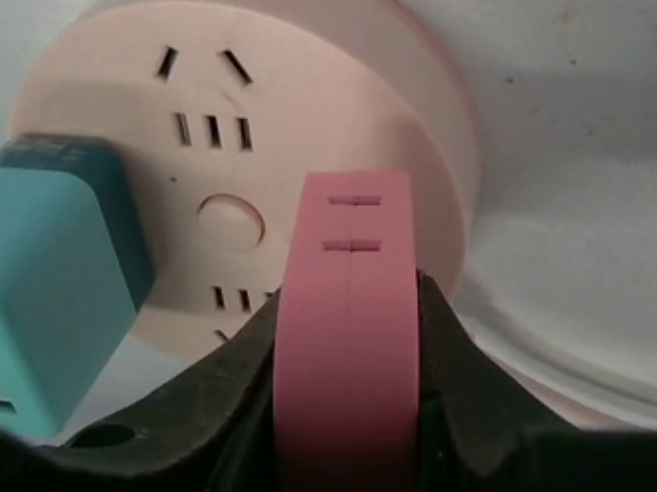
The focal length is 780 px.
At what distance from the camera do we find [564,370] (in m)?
0.210

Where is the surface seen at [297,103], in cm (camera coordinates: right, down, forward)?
(-0.5, -2.6, 14.2)

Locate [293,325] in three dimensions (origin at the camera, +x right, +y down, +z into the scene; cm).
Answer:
(-0.4, 1.0, 9.9)

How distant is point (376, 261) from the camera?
0.108 meters

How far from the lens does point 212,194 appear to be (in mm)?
162

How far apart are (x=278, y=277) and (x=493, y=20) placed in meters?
0.071

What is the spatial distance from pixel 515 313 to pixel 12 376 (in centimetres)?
12.0

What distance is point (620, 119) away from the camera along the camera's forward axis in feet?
0.522

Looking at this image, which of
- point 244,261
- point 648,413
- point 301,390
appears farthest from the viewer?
point 648,413

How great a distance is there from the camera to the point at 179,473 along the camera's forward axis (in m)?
0.064

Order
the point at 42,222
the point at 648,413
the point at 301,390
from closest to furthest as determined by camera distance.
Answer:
the point at 301,390 → the point at 42,222 → the point at 648,413

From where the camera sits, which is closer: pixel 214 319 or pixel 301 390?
pixel 301 390

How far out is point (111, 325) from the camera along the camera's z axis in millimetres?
164

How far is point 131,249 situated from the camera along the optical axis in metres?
0.169

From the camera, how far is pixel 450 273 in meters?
0.163

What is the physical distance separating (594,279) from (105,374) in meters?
0.159

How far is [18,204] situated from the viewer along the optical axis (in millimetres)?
143

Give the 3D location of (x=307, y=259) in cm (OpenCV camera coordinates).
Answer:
(-0.3, 0.2, 10.9)

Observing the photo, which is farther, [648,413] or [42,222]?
[648,413]

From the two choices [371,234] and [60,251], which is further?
[60,251]

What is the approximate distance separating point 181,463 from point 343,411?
31 millimetres

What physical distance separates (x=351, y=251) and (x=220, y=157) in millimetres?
55
